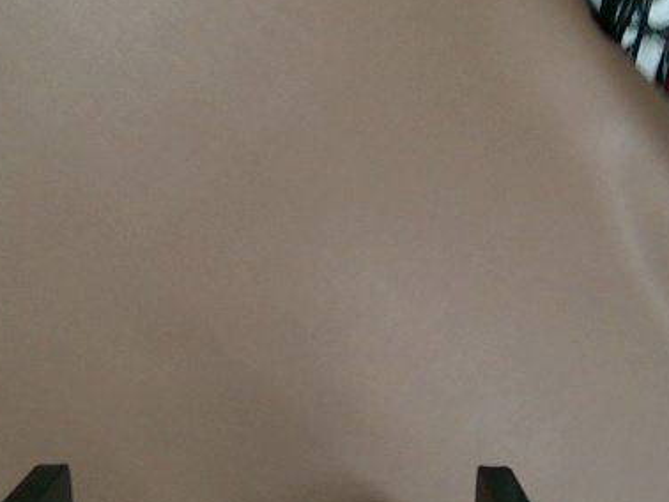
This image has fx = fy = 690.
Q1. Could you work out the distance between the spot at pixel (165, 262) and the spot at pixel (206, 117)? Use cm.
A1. 12.4 cm

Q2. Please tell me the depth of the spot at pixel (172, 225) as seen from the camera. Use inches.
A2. 22.2 in

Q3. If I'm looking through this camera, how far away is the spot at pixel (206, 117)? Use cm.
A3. 55.7 cm

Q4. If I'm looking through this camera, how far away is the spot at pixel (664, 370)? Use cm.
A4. 67.9 cm

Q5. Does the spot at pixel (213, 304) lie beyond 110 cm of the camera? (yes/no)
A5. no

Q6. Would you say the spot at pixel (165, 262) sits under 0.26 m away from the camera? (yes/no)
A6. no

